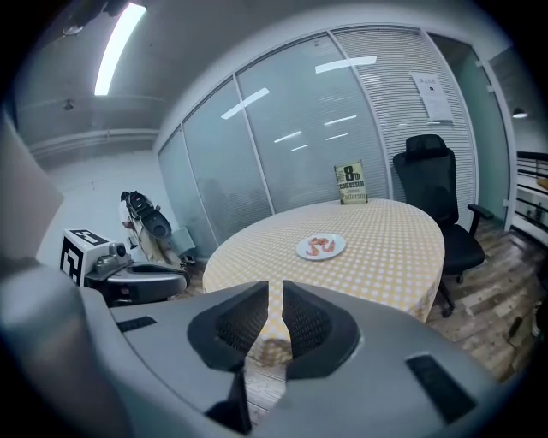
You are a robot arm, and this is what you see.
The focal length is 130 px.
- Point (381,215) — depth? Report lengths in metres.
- 0.460 metres.
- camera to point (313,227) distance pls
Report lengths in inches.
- 22.0 inches.
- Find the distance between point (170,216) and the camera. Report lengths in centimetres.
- 216.2 centimetres.
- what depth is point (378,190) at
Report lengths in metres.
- 0.892 metres.
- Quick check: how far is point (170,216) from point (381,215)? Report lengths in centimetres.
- 302.4 centimetres.
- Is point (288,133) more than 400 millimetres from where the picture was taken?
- Yes.
